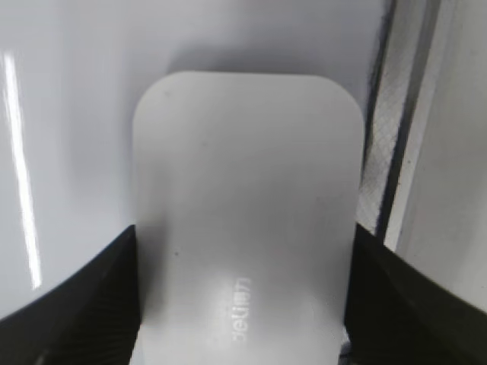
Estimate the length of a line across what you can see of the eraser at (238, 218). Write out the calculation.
Real size ≈ 5.9 cm
Opposite edges: (136, 218), (353, 218)
Size in the image = 353 - 136 = 217 px
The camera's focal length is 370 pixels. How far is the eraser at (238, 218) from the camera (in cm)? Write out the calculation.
Distance from the camera = focal length · real size / size in the image = 370 · 5.9 / 217 = 10.1 cm
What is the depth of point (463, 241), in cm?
14.8
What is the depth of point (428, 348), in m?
0.065
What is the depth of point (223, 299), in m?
0.105
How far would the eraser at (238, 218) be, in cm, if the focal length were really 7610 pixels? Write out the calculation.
Distance from the camera = focal length · real size / size in the image = 7610 · 5.9 / 217 = 206.9 cm
